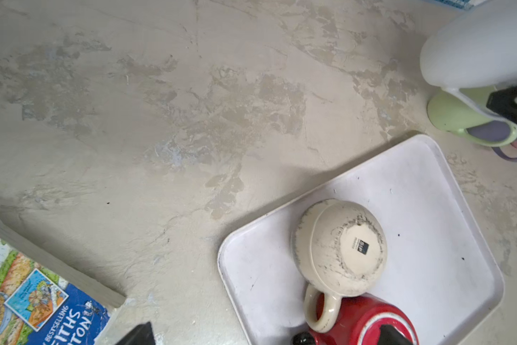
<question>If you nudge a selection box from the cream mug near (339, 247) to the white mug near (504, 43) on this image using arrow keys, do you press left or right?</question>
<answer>right</answer>
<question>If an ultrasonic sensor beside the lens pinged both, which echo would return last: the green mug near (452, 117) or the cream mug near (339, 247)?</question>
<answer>the green mug</answer>
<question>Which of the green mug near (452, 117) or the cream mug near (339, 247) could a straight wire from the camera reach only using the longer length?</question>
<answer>the green mug</answer>
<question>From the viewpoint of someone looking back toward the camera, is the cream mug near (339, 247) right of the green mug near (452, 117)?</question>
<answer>yes</answer>
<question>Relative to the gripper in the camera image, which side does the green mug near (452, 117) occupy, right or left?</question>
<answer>right</answer>
